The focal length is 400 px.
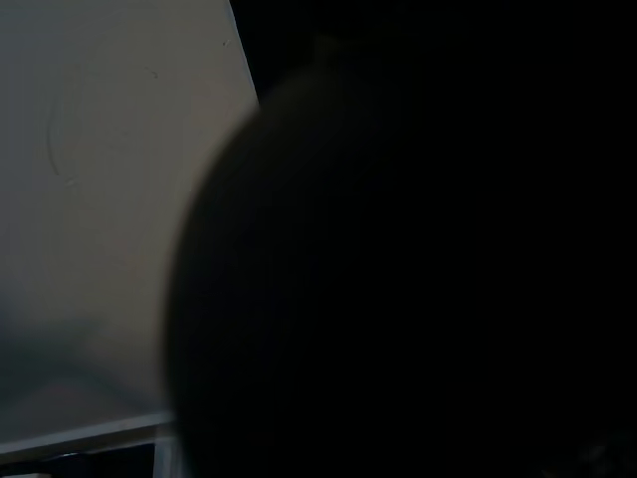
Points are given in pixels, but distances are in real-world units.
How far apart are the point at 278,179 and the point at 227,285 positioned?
0.120ft

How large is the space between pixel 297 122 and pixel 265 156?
1.5 cm

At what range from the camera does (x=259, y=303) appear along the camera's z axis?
115 mm

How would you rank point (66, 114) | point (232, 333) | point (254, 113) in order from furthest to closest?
point (66, 114) > point (254, 113) > point (232, 333)

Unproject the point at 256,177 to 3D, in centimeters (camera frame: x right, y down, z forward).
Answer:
(-2.0, -1.8, 13.1)

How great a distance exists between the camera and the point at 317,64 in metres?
0.122

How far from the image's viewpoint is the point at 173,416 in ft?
0.529

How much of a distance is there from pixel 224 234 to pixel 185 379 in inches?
2.11

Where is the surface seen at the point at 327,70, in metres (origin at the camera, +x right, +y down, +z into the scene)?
(0.003, -0.049, 0.120)

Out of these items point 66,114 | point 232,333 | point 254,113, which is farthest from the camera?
point 66,114

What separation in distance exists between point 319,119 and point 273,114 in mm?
33

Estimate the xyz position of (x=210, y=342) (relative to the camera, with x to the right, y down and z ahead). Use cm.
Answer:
(-3.4, 3.3, 12.5)

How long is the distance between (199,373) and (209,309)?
0.066ft

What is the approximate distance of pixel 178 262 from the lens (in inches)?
13.70

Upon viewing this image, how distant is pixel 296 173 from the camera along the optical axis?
12.2 centimetres

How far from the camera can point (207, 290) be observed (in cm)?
13.8

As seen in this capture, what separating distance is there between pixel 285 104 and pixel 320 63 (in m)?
0.019

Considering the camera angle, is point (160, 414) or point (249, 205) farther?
point (160, 414)

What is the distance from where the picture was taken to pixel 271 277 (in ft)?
0.376

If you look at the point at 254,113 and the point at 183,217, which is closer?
the point at 254,113

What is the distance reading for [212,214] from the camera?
0.185 m

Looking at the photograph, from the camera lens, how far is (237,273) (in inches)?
4.86
